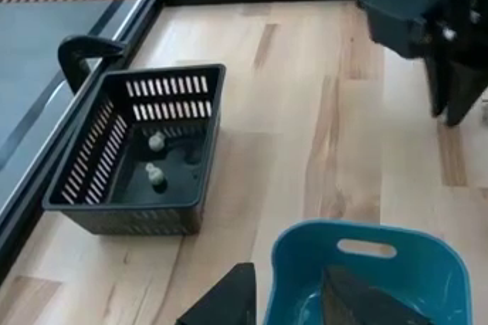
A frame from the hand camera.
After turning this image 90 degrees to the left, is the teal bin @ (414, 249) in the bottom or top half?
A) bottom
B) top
B
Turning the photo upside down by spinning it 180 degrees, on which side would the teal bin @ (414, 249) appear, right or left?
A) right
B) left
B
